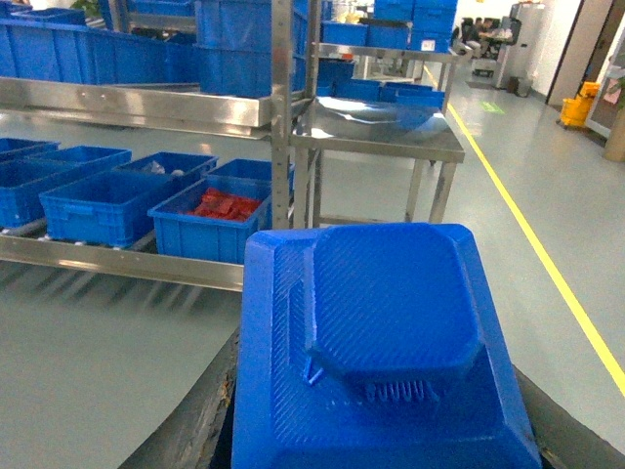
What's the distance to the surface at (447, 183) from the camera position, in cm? 126.4 cm
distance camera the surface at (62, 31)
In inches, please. 42.2 in
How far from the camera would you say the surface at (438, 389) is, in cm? 6.1 cm
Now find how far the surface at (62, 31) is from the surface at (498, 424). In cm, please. 138.8 cm
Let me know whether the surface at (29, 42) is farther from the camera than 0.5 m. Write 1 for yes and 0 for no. 1
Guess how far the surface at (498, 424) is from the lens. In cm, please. 6.2 cm
